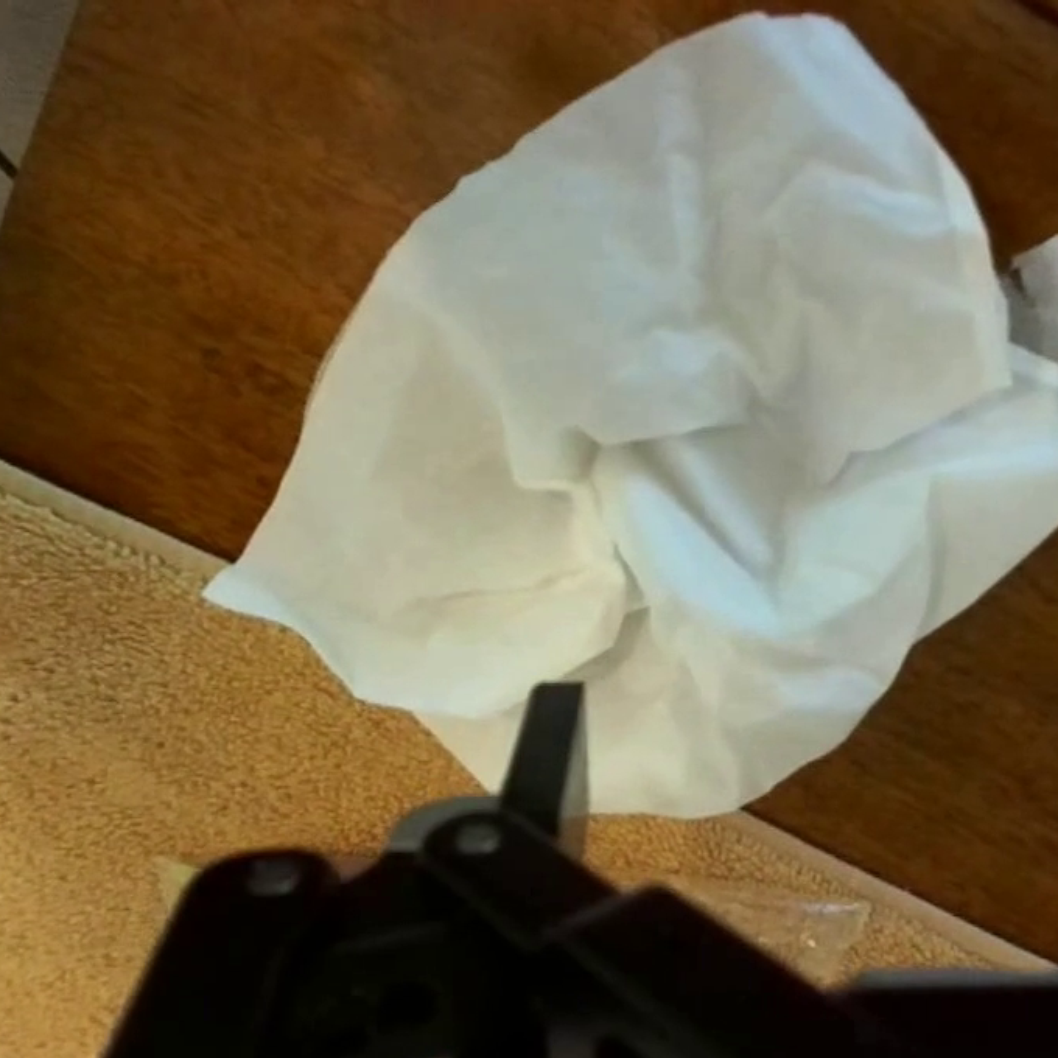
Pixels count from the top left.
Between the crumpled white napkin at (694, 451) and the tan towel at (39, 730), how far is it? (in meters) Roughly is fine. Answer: ~0.18 m
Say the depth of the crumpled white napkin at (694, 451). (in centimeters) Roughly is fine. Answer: ~21 cm
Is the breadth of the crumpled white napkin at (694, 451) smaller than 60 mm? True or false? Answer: false
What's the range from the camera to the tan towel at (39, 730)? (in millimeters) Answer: ~274 mm
